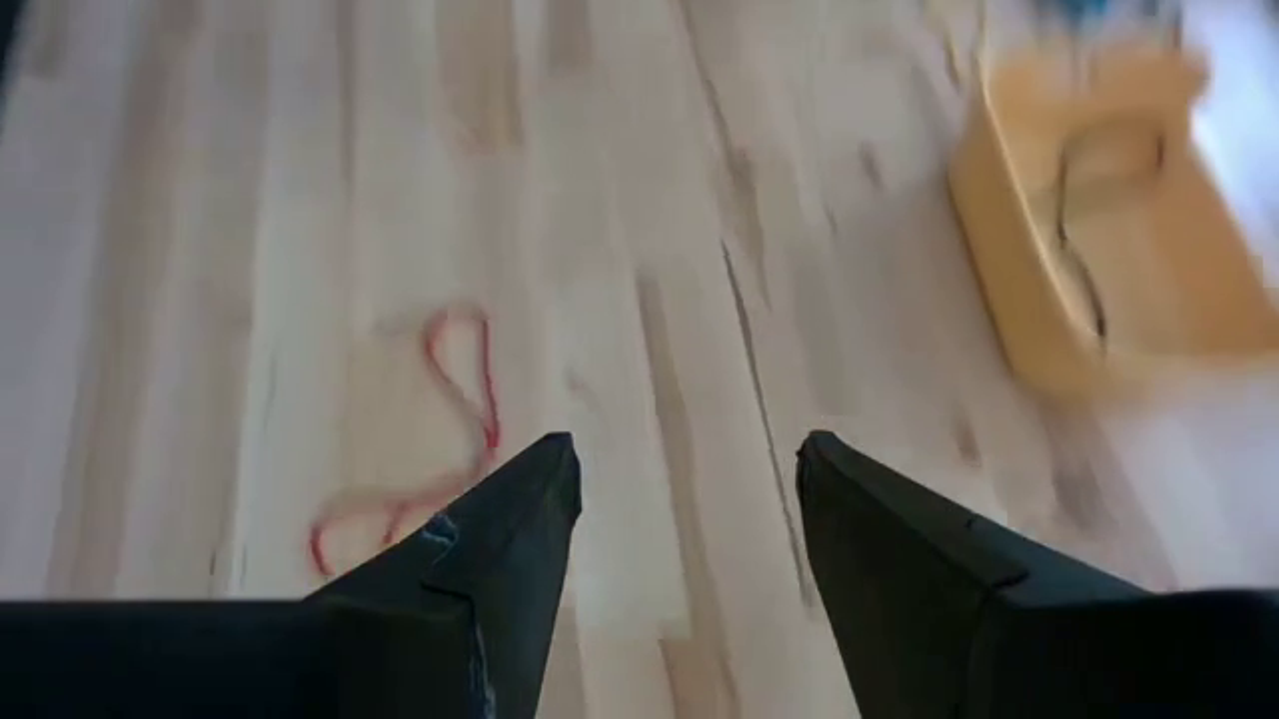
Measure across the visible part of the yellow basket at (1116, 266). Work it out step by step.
Real size ≈ 10.3 cm
Edge pixels: (972, 254), (1212, 183)
Size in the image = √((1212 − 972)² + (254 − 183)²) = 250 px
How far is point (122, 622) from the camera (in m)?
0.034
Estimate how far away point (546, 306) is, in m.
0.299
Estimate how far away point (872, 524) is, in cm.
8.0
